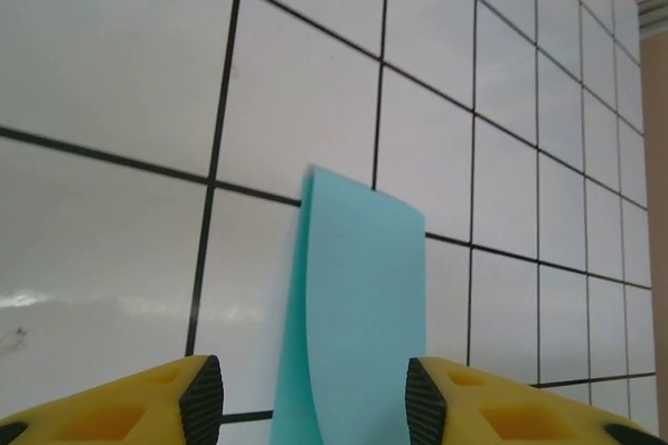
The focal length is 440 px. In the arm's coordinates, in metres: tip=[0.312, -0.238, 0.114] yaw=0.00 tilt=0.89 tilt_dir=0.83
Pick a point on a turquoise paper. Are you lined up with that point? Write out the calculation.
Turquoise paper: at (356, 328)
Spot straight below the gripper: (146, 333)
Gap right in the picture ~ 0.113 m
Gap up in the picture ~ -0.005 m
Picture right, in the arm's axes = (cos(yaw), sin(yaw)) = (cos(0.00), sin(0.00)) = (1.000, 0.000)
Picture up, in the arm's axes = (-sin(yaw), cos(yaw)) = (0.000, 1.000)
Move = gap right * picture right + gap up * picture up = 0.113 * (1.000, 0.000) + (-0.005) * (0.000, 1.000) = (0.113, -0.005) m
Goal = tip + move = (0.312, -0.238) + (0.113, -0.005) = (0.425, -0.243) m
Length of the move = sqrt(0.113**2 + (-0.005)**2) = 0.113 m
Lined up (within 0.02 m)? 0.113 >= 0.02, so no
